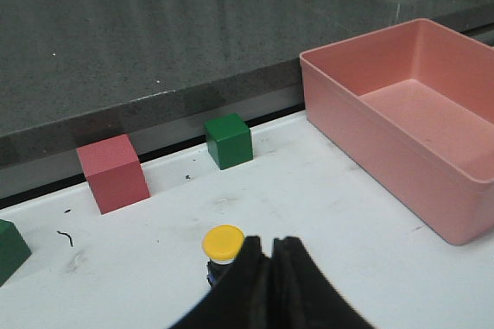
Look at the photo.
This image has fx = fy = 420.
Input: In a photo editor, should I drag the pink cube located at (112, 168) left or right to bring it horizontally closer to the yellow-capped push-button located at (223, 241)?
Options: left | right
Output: right
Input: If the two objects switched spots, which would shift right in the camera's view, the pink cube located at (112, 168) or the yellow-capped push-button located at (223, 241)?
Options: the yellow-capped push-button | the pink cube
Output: the pink cube
